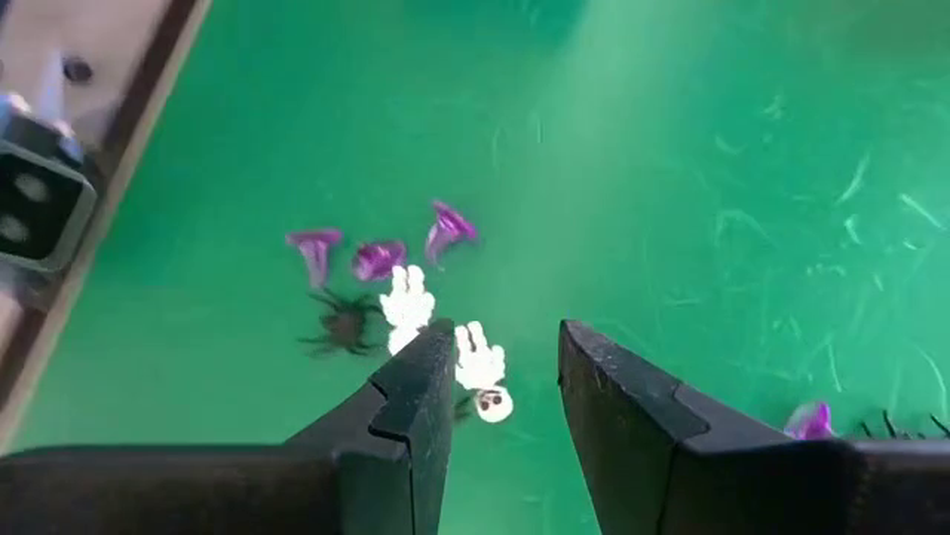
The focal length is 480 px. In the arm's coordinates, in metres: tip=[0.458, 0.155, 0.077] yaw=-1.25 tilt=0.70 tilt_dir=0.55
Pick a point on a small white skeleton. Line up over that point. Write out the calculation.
Small white skeleton: pixel (478, 366)
Going straight down, the gripper lands at: (537, 376)
Gap right in the picture ≈ -0.021 m
Gap up in the picture ≈ 0.004 m
Picture right, in the arm's axes = (cos(yaw), sin(yaw)) = (cos(-1.25), sin(-1.25)) = (0.315, -0.949)
Picture up, in the arm's axes = (-sin(yaw), cos(yaw)) = (0.949, 0.315)
Move = gap right × picture right + gap up × picture up = -0.021 × (0.315, -0.949) + 0.004 × (0.949, 0.315) = (-0.003, 0.021) m
New position = tip + move = (0.458, 0.155) + (-0.003, 0.021) = (0.455, 0.176) m
Distance to move = √((-0.003)² + 0.021²) = 0.021 m
Lined up before the move (within 0.02 m)? 0.021 ≥ 0.02, so no
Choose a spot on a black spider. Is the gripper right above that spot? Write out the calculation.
Black spider: pixel (345, 318)
Going straight down, the gripper lands at: (537, 376)
Gap right in the picture ≈ -0.074 m
Gap up in the picture ≈ 0.022 m
Picture right, in the arm's axes = (cos(yaw), sin(yaw)) = (cos(-1.25), sin(-1.25)) = (0.315, -0.949)
Picture up, in the arm's axes = (-sin(yaw), cos(yaw)) = (0.949, 0.315)
Move = gap right × picture right + gap up × picture up = -0.074 × (0.315, -0.949) + 0.022 × (0.949, 0.315) = (-0.002, 0.077) m
New position = tip + move = (0.458, 0.155) + (-0.002, 0.077) = (0.456, 0.232) m
Distance to move = √((-0.002)² + 0.077²) = 0.077 m
Lined up (within 0.02 m)? 0.077 ≥ 0.02, so no
